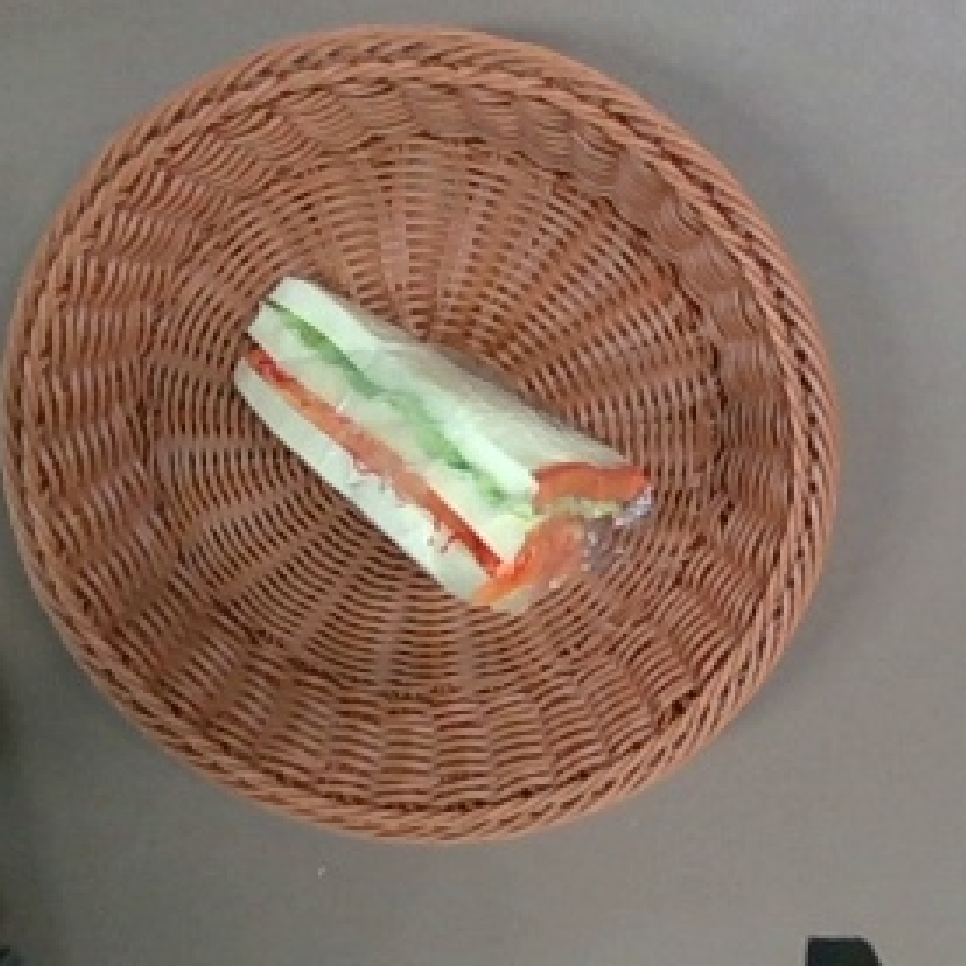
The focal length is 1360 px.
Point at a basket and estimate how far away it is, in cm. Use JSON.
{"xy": [180, 579], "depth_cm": 52.4}
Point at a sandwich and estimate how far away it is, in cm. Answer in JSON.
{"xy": [435, 446], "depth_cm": 42.2}
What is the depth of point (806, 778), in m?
0.56
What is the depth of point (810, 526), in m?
0.48
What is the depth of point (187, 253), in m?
0.50
